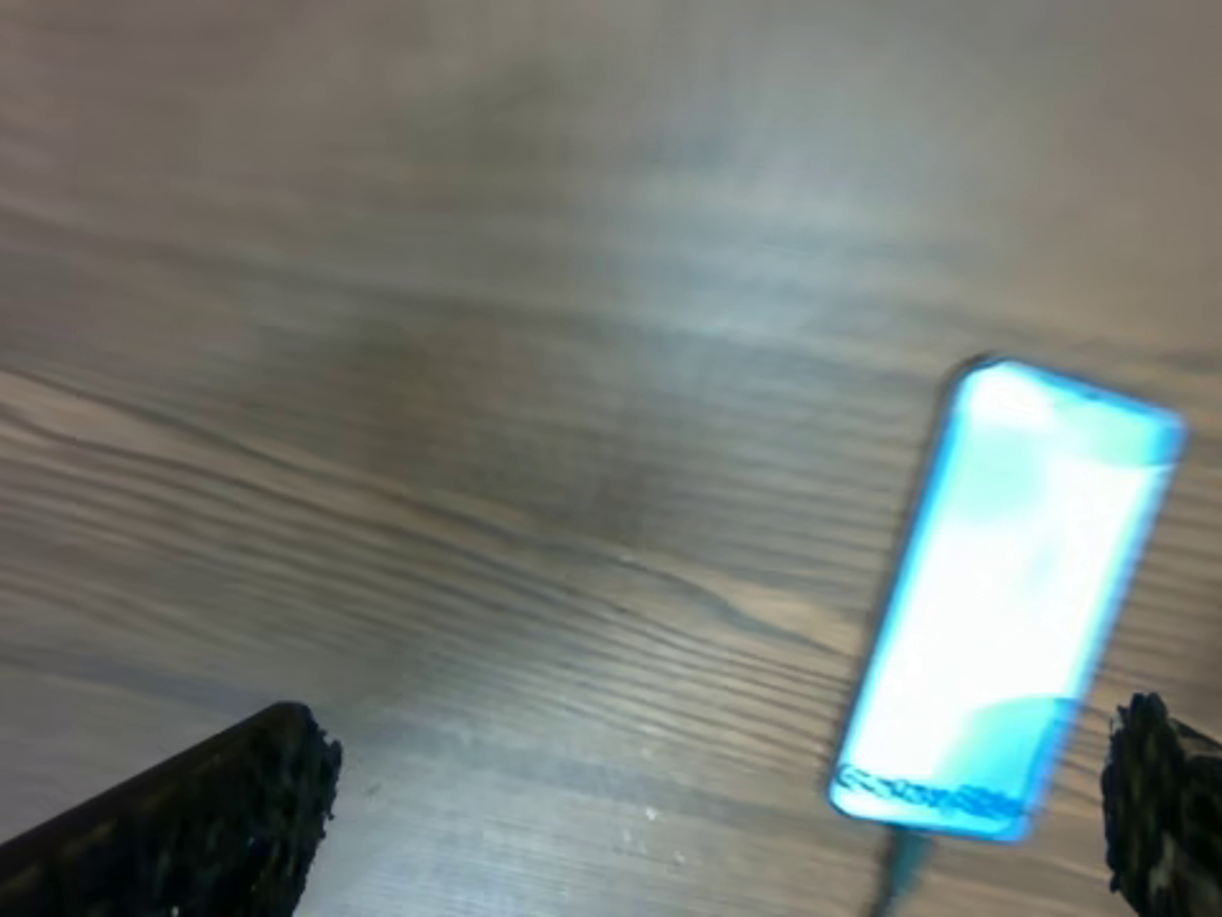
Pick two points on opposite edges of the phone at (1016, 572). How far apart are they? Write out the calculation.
Physical size ≈ 15.7 cm
Endpoints: (937, 829), (1076, 381)
Size in the image = sqrt((1076 - 937)^2 + (829 - 381)^2) = 469 px
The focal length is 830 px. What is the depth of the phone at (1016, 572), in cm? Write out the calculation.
Depth = focal length * physical size / size in the image = 830 * 15.7 / 469 = 27.8 cm
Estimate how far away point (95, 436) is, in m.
0.219
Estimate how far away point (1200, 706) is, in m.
0.303
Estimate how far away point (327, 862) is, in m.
0.253
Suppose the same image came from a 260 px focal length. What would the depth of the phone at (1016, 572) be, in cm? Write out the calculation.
Depth = focal length * physical size / size in the image = 260 * 15.7 / 469 = 8.7 cm
